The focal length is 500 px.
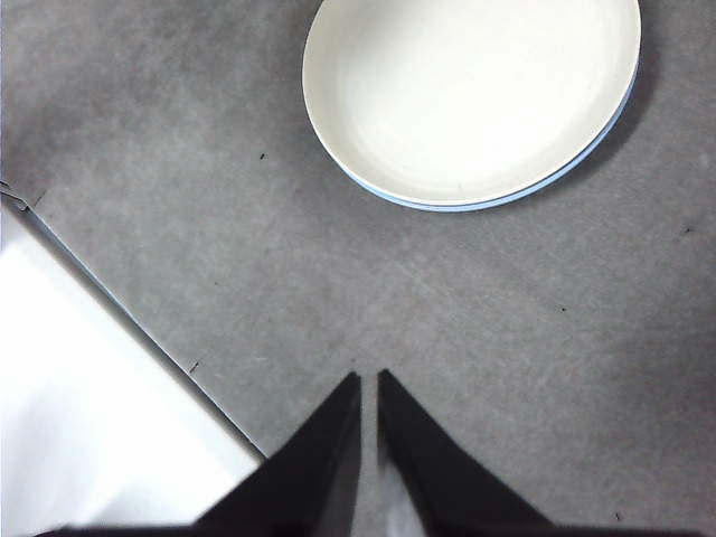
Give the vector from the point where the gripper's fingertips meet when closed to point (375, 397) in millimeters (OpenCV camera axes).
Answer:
(4, 49, 179)

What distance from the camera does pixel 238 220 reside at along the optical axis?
36.4 centimetres

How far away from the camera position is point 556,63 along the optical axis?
311 mm

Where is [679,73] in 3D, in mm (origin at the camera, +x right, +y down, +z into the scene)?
(184, -114, 297)

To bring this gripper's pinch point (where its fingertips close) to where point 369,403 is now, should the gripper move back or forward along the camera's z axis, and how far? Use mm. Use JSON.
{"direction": "forward", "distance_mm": 179}

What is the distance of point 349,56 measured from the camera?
14.14 inches

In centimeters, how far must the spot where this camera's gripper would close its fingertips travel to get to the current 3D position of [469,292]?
18.9

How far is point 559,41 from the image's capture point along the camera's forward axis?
1.028 ft

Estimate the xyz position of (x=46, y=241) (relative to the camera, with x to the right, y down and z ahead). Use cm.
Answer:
(-26.3, -2.1, 41.6)

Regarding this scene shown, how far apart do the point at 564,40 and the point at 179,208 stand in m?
0.29

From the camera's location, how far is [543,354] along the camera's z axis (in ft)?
0.92

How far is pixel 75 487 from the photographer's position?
34.6cm

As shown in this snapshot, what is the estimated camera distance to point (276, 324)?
33.4 centimetres

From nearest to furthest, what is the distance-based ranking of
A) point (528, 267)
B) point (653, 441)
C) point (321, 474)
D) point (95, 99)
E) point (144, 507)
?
1. point (321, 474)
2. point (653, 441)
3. point (528, 267)
4. point (144, 507)
5. point (95, 99)

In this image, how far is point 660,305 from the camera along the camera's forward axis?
26.9cm

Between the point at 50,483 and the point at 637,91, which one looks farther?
the point at 50,483

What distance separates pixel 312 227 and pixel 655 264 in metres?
0.21

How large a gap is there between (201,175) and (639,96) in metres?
0.30

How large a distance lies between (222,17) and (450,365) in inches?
13.23

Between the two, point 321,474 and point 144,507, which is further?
point 144,507

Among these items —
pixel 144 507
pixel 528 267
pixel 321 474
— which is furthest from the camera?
pixel 144 507

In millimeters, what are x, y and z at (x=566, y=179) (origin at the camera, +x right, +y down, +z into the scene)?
(119, -52, 302)

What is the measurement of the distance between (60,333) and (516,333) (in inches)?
13.01

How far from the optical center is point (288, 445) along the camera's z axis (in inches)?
3.43

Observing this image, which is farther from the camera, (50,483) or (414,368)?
(50,483)

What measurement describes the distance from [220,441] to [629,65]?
329mm

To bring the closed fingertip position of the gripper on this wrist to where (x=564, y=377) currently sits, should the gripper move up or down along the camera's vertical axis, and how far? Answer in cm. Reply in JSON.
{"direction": "down", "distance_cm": 3.0}
